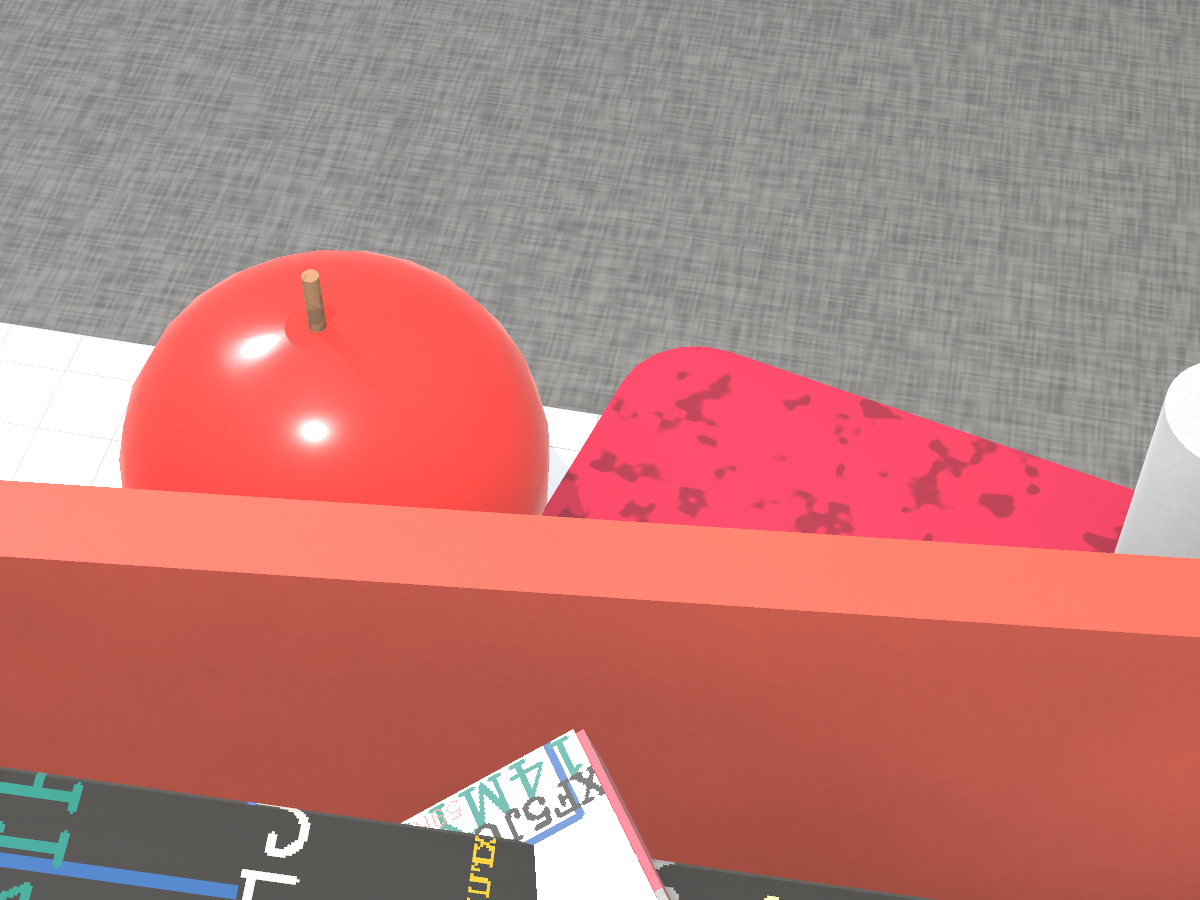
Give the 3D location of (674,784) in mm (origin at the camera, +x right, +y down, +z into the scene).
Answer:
(10, 45, 276)

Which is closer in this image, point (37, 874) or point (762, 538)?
point (37, 874)

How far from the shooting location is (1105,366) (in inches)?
60.84

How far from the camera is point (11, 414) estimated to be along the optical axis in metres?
0.36

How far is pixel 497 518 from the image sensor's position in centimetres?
25.1

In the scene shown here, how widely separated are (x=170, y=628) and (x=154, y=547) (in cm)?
1.3

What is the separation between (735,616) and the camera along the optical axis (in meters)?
0.24

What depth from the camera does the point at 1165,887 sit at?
28.6 centimetres

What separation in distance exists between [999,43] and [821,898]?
1.64 metres

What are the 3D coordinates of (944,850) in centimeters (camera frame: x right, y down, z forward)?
(4.8, 5.5, 28.3)

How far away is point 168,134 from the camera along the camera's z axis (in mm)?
1709

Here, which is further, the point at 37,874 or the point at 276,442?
the point at 276,442

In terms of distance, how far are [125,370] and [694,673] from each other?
0.505 feet

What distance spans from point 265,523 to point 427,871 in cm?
5.1

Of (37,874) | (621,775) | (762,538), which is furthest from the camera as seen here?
(621,775)

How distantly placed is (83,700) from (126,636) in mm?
18

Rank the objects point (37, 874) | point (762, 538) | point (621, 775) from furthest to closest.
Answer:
1. point (621, 775)
2. point (762, 538)
3. point (37, 874)

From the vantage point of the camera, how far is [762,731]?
264mm

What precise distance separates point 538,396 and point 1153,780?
10.8 centimetres

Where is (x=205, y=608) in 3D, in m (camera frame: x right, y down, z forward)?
(-0.049, 0.020, 0.252)

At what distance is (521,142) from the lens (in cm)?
170.3

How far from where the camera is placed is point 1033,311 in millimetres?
1582
